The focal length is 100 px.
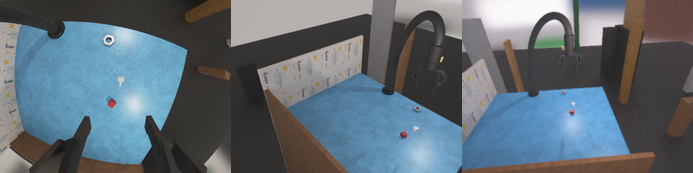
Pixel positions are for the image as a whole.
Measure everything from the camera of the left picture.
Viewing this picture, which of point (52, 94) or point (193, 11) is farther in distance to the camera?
point (193, 11)

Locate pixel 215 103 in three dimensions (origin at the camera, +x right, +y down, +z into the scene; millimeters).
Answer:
(2261, 395, 1452)

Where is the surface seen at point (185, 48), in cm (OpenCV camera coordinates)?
(107.3, -59.4, 122.5)

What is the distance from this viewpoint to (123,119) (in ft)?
1.512

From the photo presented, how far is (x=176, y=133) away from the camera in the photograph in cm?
161.2

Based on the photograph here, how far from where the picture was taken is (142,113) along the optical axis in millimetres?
452

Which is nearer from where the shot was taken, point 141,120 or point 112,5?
point 141,120

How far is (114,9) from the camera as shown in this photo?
44.33 inches

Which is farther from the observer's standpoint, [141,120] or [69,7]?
[69,7]

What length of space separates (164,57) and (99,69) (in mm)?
284

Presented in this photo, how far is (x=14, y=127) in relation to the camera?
426mm

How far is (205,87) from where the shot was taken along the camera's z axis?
1367 millimetres

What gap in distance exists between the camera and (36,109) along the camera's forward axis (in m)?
0.467

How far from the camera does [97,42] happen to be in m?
0.378

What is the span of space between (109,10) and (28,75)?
50.74 inches

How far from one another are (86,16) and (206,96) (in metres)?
2.508

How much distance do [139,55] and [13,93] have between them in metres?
0.797
